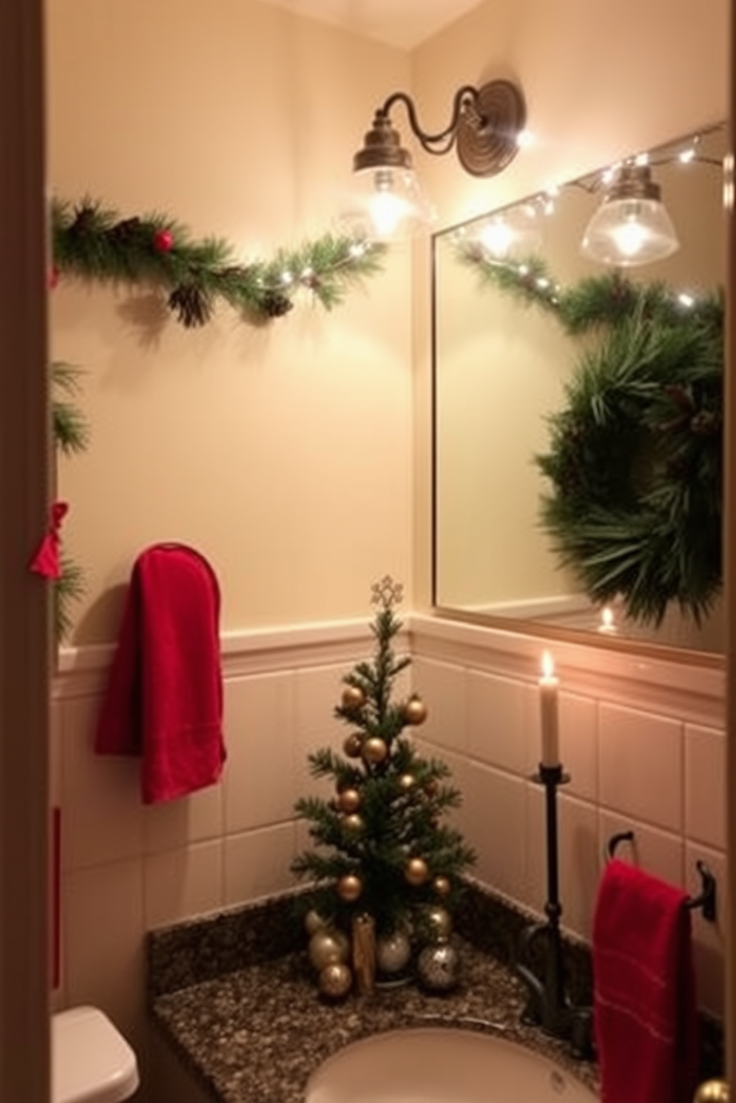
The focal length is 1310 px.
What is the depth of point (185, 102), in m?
2.101
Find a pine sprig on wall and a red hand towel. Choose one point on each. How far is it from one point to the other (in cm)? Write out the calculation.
Pine sprig on wall: pixel (204, 264), depth ≈ 209.3 cm
Red hand towel: pixel (168, 676), depth ≈ 200.3 cm
Offset across the image ≈ 65.2 cm
Depth offset = 209.3 − 200.3 = 9.0 cm
Total distance = √(offset across the image² + depth offset²) = √(65.2² + 9.0²) = 65.8 cm
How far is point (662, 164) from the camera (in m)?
1.865
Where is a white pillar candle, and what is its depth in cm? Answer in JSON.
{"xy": [548, 712], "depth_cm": 192.9}
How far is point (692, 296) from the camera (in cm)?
181.9
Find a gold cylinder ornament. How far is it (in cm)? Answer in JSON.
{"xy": [364, 953], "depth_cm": 204.7}
